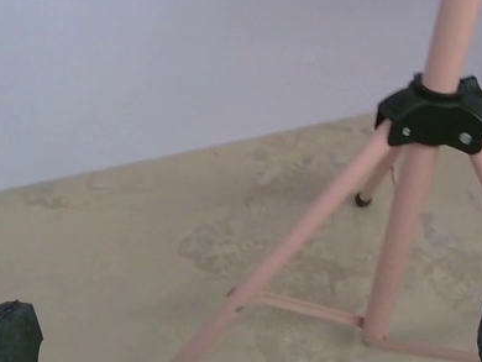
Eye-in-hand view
Question: Which side edge, right or left, would the joint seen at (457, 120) leave the frame through if it took the longest horizontal path out?
a. left b. right
Answer: a

Question: A person stands in front of the camera, facing it. Which of their hands, left or right, is farther from the joint?
a. right b. left
Answer: a

